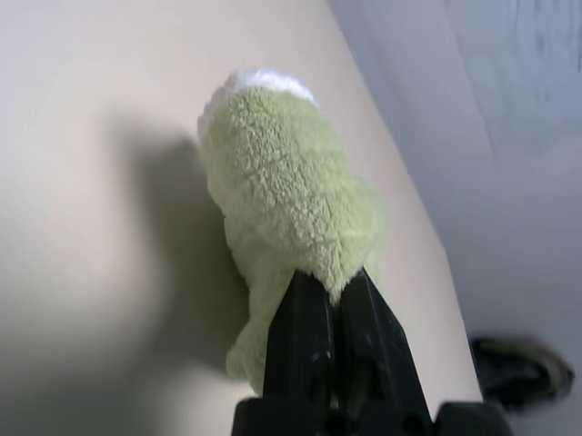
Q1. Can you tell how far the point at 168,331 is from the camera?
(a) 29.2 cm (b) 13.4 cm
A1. b

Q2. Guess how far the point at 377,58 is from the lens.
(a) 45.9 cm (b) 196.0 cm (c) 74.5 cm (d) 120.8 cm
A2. c

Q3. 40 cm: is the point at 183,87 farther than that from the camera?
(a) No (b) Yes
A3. a

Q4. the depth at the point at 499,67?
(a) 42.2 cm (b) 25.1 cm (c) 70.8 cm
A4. c

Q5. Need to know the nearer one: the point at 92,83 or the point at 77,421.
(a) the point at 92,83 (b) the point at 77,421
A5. b

